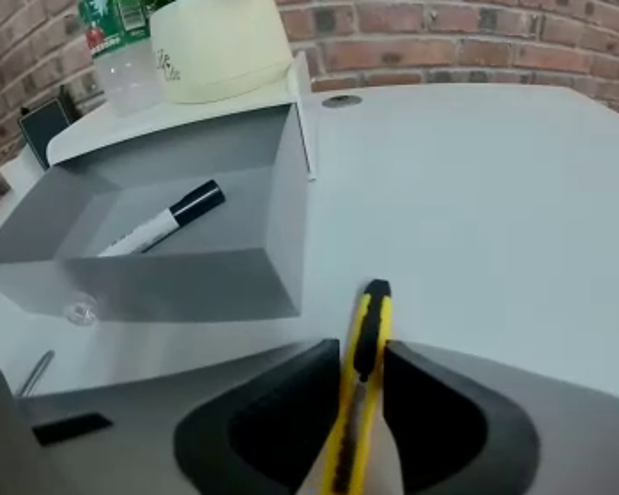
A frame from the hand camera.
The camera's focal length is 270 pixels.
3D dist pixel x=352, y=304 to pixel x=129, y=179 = 0.238 m.
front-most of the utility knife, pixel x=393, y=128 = The utility knife.
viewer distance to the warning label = Not visible.
